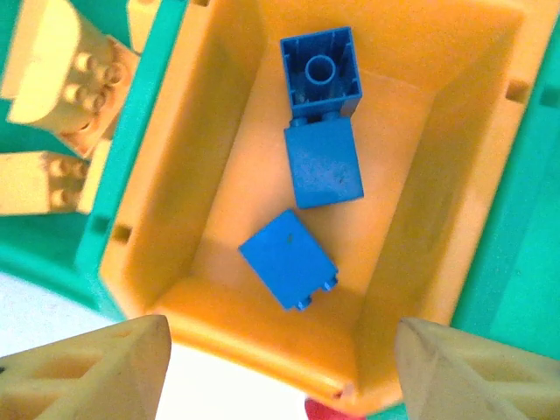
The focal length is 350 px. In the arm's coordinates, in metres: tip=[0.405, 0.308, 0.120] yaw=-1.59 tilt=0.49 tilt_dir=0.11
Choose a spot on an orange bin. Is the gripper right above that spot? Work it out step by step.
Orange bin: at (219, 132)
Where the gripper would land: (292, 284)
Gap right in the picture ~ -0.035 m
Gap up in the picture ~ 0.072 m
Picture right, in the arm's axes = (cos(yaw), sin(yaw)) = (cos(-1.59), sin(-1.59)) = (-0.019, -1.000)
Picture up, in the arm's axes = (-sin(yaw), cos(yaw)) = (1.000, -0.019)
Move = gap right * picture right + gap up * picture up = -0.035 * (-0.019, -1.000) + 0.072 * (1.000, -0.019) = (0.073, 0.034) m
Goal = tip + move = (0.405, 0.308) + (0.073, 0.034) = (0.478, 0.342) m
Distance to move = sqrt(0.073**2 + 0.034**2) = 0.081 m
Lined up (within 0.02 m)? 0.081 >= 0.02, so no
